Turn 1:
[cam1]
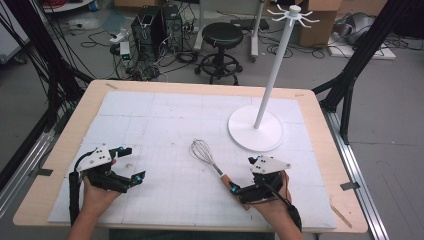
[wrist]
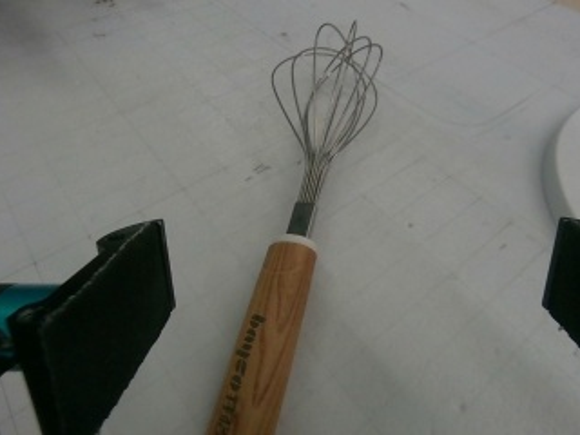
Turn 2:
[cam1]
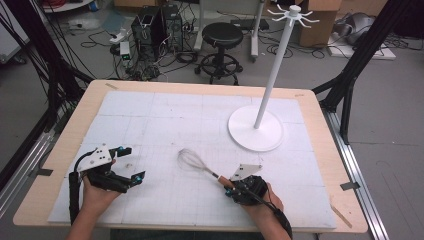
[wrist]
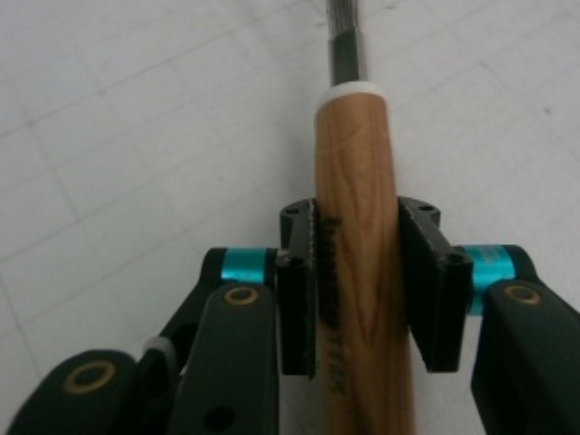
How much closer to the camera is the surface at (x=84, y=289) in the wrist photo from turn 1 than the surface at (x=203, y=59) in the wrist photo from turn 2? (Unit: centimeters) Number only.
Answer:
7.5
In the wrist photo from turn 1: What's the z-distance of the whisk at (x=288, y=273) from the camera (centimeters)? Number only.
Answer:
14.8
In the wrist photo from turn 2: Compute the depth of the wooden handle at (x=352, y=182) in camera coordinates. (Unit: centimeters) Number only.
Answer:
8.7
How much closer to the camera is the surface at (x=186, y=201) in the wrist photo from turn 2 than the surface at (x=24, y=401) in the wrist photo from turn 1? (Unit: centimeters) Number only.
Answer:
2.4
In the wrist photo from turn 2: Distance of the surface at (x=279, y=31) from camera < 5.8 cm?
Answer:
nope
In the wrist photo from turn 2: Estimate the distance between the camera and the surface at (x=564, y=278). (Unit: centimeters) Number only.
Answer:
11.0
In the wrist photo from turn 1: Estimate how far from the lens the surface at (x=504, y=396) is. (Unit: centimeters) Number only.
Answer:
14.2
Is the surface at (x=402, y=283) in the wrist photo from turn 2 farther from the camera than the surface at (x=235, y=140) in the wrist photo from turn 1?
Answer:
nope
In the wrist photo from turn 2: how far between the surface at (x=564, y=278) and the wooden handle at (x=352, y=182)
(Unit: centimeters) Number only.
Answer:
7.5
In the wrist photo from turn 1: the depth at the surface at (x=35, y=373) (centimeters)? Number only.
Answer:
5.7
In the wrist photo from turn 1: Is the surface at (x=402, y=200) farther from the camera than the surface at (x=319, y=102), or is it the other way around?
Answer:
surface at (x=319, y=102)
